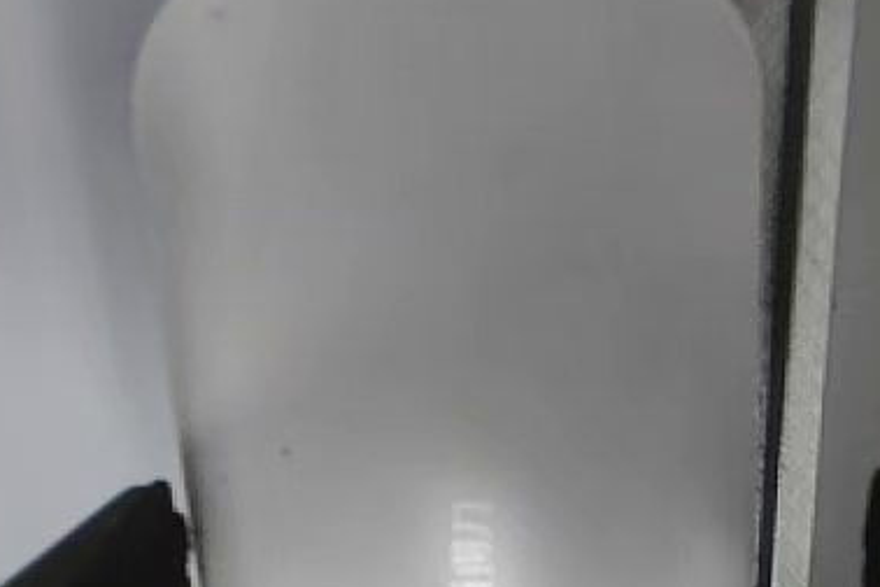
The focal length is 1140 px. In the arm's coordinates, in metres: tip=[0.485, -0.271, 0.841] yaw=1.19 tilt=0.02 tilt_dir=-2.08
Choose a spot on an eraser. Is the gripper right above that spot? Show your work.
Eraser: at (522, 501)
Going straight down, the gripper lands at: (520, 542)
Error right in the image ≈ -0.001 m
Error up in the image ≈ 0.004 m
Image right, in the arm's axes = (cos(yaw), sin(yaw)) = (cos(1.19), sin(1.19)) = (0.372, 0.928)
Image up, in the arm's axes = (-sin(yaw), cos(yaw)) = (-0.928, 0.372)
Move = error right * image right + error up * image up = -0.001 * (0.372, 0.928) + 0.004 * (-0.928, 0.372) = (-0.004, 0.001) m
Goal = tip + move = (0.485, -0.271) + (-0.004, 0.001) = (0.481, -0.270) m
Distance to move = sqrt((-0.004)^2 + 0.001^2) = 0.004 m
Lined up (within 0.02 m)? 0.004 < 0.02, so yes
